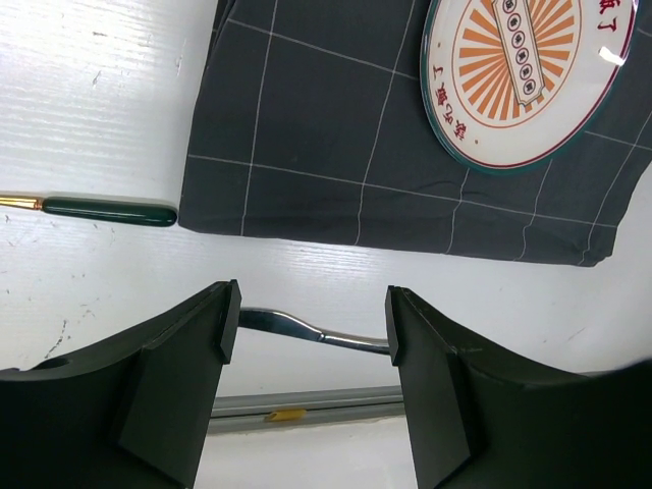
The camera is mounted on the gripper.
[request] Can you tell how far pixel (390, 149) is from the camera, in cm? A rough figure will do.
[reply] 33 cm
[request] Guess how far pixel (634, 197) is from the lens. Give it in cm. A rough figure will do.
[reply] 46 cm
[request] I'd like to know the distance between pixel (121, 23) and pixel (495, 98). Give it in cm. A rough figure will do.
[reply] 28 cm
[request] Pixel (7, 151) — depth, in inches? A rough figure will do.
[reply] 10 in
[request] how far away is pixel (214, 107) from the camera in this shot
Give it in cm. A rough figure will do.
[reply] 26 cm
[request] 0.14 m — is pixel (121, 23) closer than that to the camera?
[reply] No
